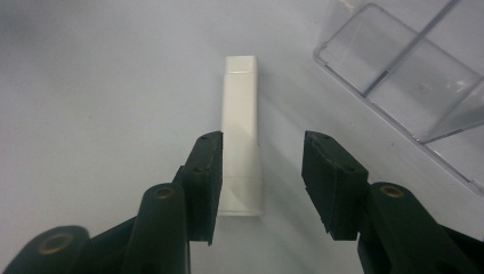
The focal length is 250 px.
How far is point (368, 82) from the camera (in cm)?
15.1
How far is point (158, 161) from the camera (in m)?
0.15
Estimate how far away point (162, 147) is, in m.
0.15
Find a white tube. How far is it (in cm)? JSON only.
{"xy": [241, 195], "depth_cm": 11.6}
